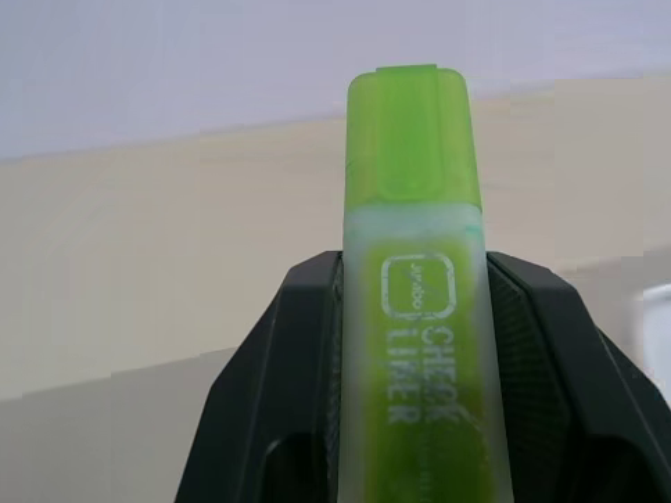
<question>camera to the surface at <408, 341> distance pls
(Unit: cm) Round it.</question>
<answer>around 8 cm</answer>
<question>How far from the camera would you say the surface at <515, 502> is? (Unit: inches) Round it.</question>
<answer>around 3 in</answer>
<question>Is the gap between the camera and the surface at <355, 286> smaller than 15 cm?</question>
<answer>yes</answer>
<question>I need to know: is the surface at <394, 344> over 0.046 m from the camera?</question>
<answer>yes</answer>
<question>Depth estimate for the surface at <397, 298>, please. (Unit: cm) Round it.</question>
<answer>around 8 cm</answer>
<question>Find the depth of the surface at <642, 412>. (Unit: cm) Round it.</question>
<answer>around 6 cm</answer>
